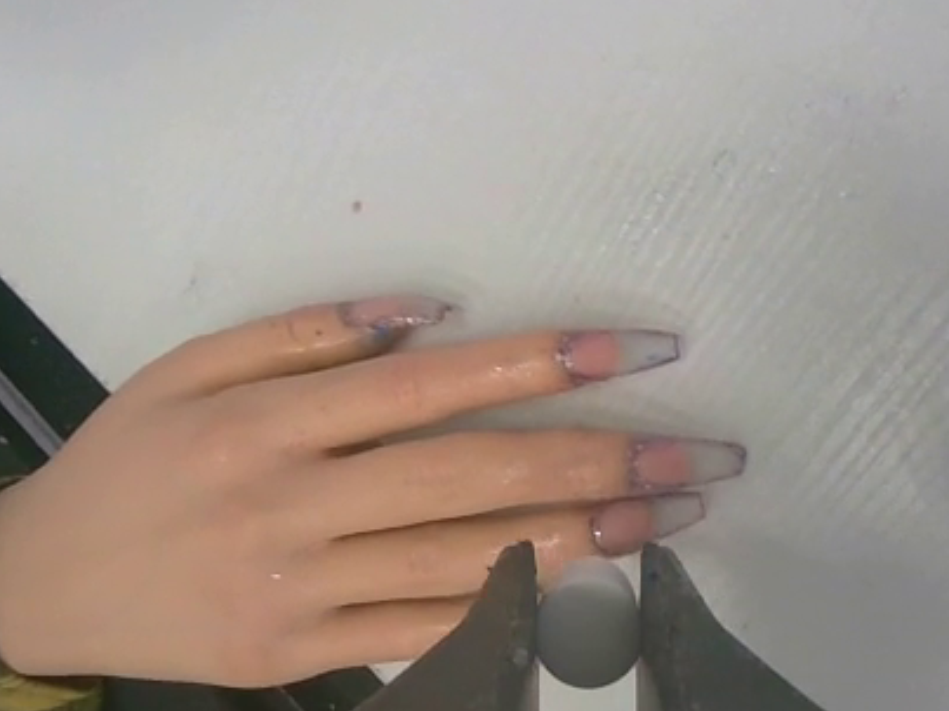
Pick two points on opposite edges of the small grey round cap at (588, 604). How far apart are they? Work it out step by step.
True size ≈ 1.8 cm
Endpoints: (588, 559), (588, 688)
Size in pixels = 688 − 559 = 129 px
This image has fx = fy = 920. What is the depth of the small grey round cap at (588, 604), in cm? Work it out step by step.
Distance = focal length × true size / size in pixels = 920 × 1.8 / 129 = 12.8 cm
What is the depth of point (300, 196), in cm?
23.7
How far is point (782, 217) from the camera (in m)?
0.188
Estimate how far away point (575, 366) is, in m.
0.192
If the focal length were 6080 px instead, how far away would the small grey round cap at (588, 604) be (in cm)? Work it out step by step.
Distance = focal length × true size / size in pixels = 6080 × 1.8 / 129 = 84.8 cm
